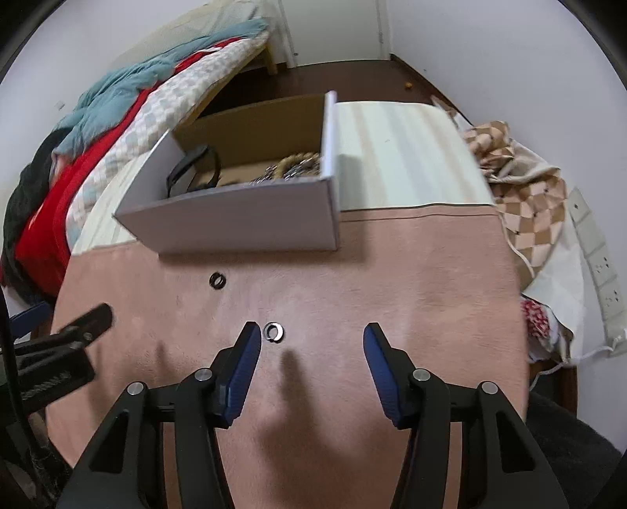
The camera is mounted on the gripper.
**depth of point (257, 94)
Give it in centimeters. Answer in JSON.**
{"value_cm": 140.7}

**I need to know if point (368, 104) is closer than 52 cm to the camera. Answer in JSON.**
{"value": true}

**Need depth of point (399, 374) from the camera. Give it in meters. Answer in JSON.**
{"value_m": 0.077}

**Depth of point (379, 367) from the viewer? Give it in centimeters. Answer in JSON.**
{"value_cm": 9.0}

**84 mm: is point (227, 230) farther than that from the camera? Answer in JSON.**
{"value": true}

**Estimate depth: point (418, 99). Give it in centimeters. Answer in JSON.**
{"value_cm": 108.8}

